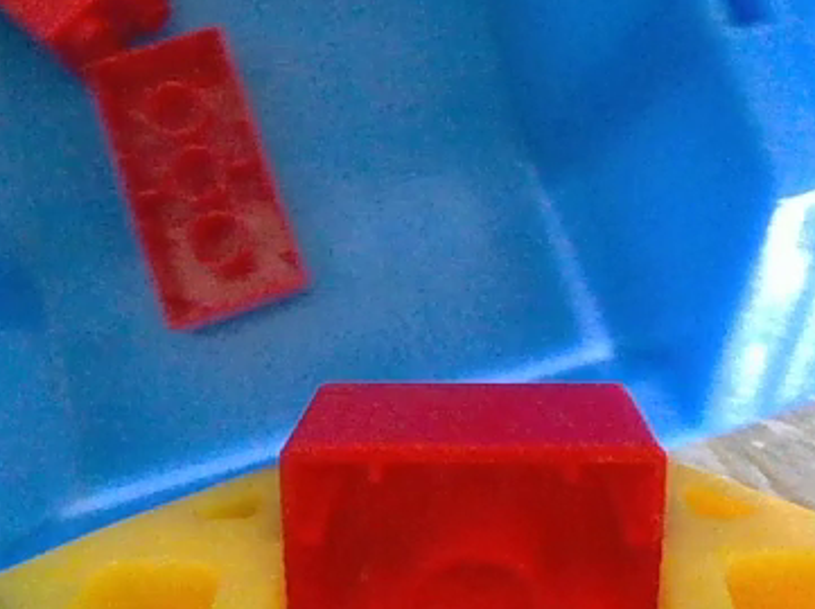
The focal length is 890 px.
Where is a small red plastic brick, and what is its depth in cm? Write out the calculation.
Pixel: (472, 558)
Opposite edges: (283, 554), (664, 554)
Size in the image = 664 - 283 = 381 px
True size ≈ 3.0 cm
Distance from the camera = focal length · true size / size in the image = 890 · 3.0 / 381 = 7.0 cm
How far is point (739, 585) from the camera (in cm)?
6.8
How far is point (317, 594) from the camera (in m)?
0.07
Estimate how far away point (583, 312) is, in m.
0.22
